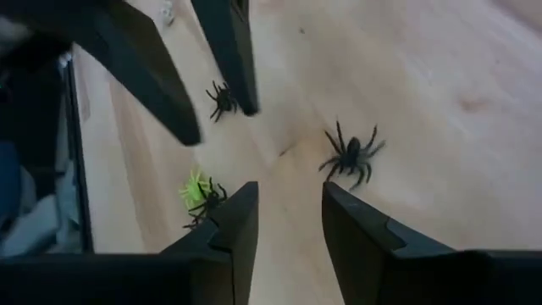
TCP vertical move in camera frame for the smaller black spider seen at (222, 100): Up
